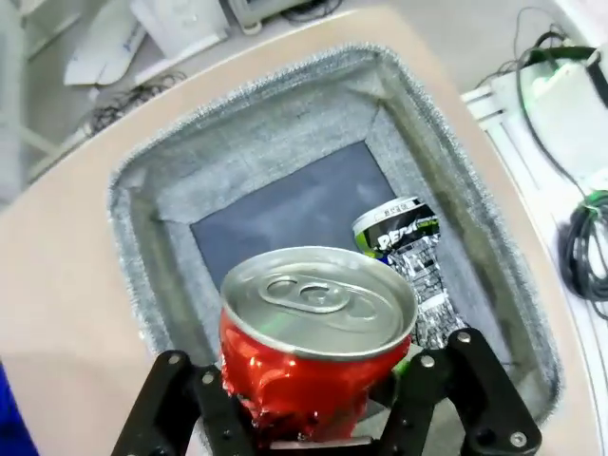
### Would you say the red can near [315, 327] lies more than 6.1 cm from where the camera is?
Yes

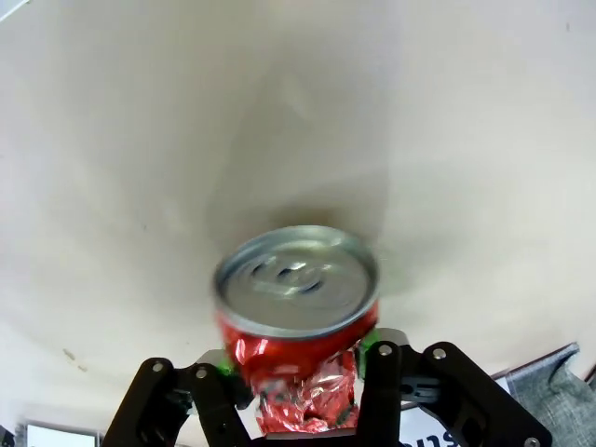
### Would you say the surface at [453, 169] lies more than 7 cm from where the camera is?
Yes

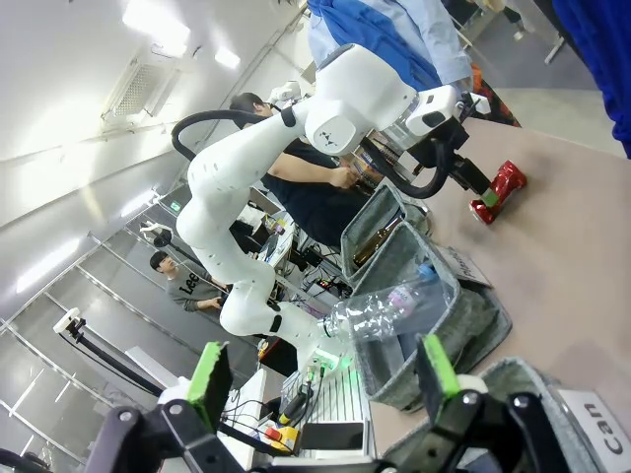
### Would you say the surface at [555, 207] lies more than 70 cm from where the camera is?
No

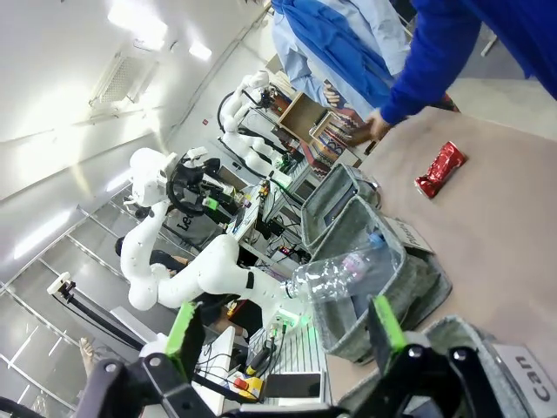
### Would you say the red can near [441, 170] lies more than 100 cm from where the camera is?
No

